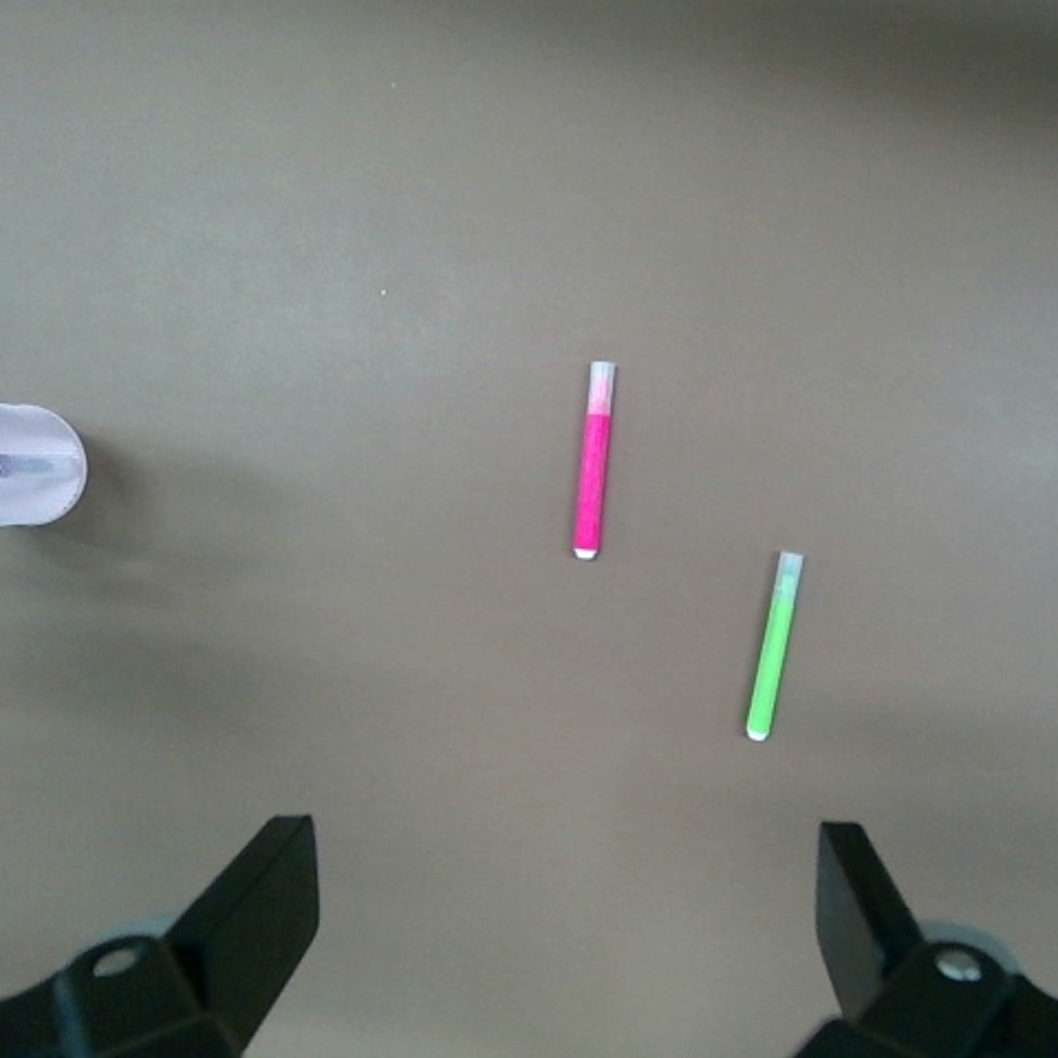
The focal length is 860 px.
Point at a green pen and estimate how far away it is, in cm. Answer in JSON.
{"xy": [772, 644], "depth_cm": 58.8}
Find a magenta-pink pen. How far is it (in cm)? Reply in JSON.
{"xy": [596, 461], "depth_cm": 57.6}
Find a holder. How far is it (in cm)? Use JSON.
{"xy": [23, 472], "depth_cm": 51.2}
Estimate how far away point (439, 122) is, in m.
0.567
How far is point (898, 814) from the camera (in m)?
0.607
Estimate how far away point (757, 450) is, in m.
0.587
